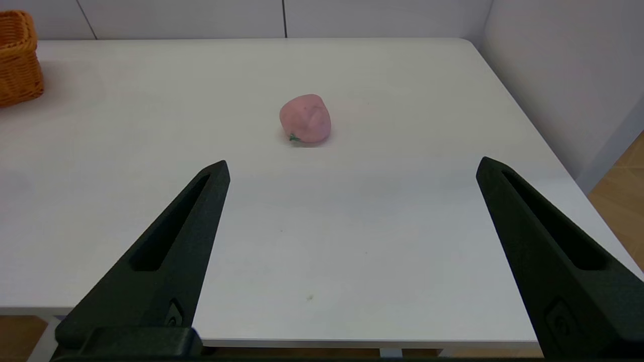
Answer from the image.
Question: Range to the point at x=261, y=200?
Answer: 335 mm

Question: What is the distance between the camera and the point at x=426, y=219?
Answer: 314 mm

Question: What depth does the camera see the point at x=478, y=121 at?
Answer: 429 mm

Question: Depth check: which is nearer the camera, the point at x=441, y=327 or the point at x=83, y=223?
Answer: the point at x=441, y=327

